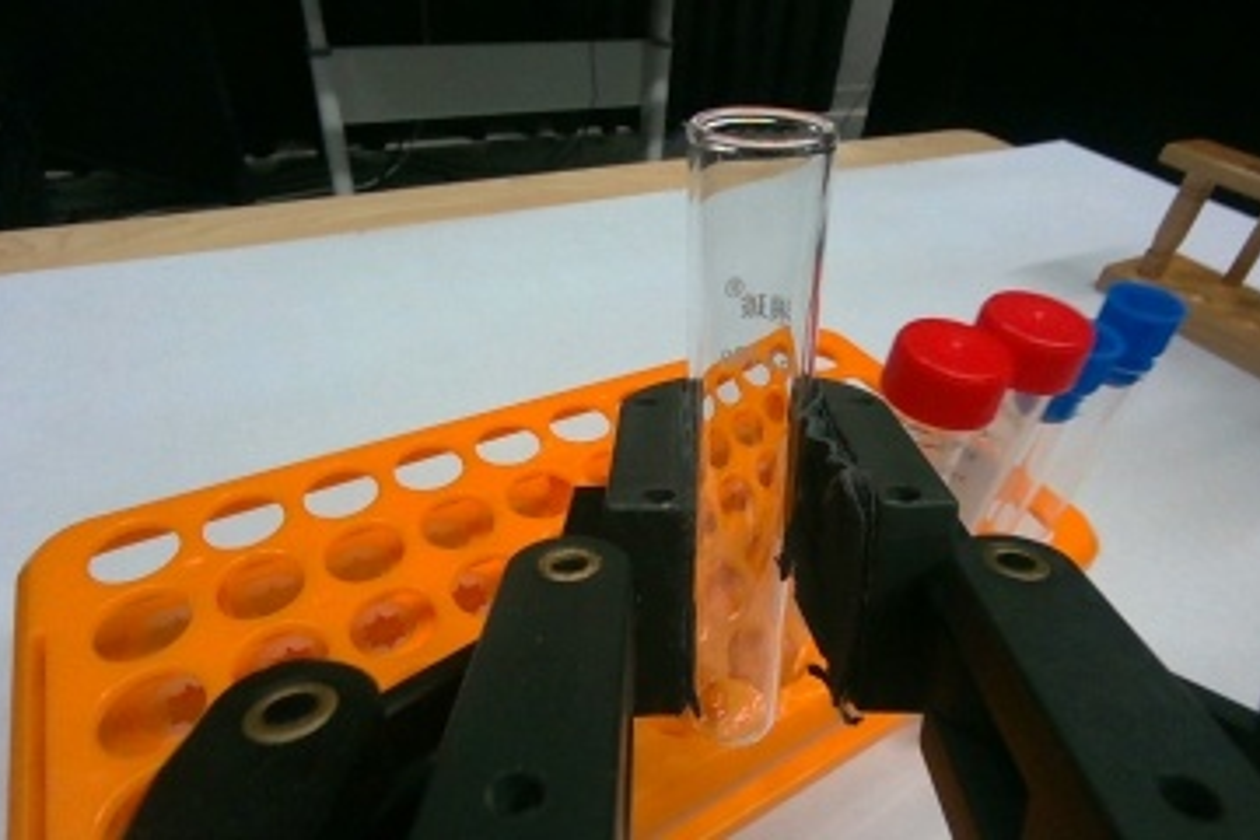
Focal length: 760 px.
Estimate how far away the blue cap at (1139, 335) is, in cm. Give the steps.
Real span ~ 1.5 cm
Endpoints: (1100, 309), (1161, 350)
Span in pixels = sqrt((1161 - 1100)**2 + (350 - 309)**2) = 73 px
Distance from the camera = focal length * real span / span in pixels = 760 * 1.5 / 73 = 15.6 cm
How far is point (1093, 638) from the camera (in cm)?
6.0
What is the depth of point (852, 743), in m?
0.18
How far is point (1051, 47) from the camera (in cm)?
120.0
